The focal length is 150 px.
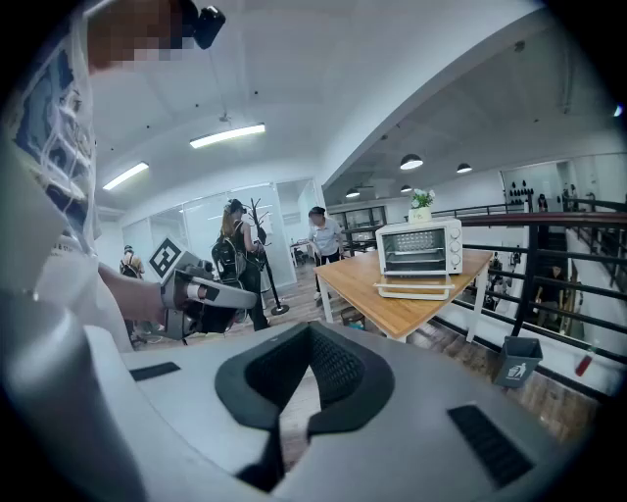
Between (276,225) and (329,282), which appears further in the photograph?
(276,225)

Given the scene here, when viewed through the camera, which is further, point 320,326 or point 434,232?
point 434,232

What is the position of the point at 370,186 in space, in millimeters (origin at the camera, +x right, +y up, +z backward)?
(2248, 2385, -5152)

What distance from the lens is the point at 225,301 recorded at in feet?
0.624

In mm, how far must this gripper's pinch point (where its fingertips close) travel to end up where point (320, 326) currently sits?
18

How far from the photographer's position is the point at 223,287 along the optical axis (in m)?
0.194

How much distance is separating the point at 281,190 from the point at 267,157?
846 mm

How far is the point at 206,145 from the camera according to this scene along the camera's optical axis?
2506 millimetres

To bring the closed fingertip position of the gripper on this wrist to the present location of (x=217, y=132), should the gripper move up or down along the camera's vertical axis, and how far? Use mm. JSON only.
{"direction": "up", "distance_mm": 1856}

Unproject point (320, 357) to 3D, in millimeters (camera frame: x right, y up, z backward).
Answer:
(6, -72, -86)

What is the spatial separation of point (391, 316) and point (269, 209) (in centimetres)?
327.0

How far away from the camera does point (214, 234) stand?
296.3cm

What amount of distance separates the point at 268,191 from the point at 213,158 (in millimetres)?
1539

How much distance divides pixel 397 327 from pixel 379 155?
4.656 meters

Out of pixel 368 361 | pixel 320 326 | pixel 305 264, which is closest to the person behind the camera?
pixel 368 361

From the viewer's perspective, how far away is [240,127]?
69.38 inches

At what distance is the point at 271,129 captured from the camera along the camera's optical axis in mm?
2581

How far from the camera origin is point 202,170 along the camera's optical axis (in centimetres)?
266.3

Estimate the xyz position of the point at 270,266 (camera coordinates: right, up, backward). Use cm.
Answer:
(-94.2, -38.6, -334.0)

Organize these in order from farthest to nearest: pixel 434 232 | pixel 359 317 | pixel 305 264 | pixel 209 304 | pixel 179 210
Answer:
1. pixel 305 264
2. pixel 179 210
3. pixel 359 317
4. pixel 434 232
5. pixel 209 304

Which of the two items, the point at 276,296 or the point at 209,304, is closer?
the point at 209,304

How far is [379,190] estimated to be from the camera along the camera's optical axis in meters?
5.203

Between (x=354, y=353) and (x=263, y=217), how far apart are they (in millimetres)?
3425

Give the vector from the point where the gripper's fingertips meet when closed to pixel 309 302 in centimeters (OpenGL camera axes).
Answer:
(-3.4, -81.4, -223.4)

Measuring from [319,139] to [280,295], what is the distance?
3588 millimetres

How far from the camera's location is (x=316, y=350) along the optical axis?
0.091 m

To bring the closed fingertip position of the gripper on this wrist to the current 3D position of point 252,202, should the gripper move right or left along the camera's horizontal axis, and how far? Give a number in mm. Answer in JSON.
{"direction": "left", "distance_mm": 893}
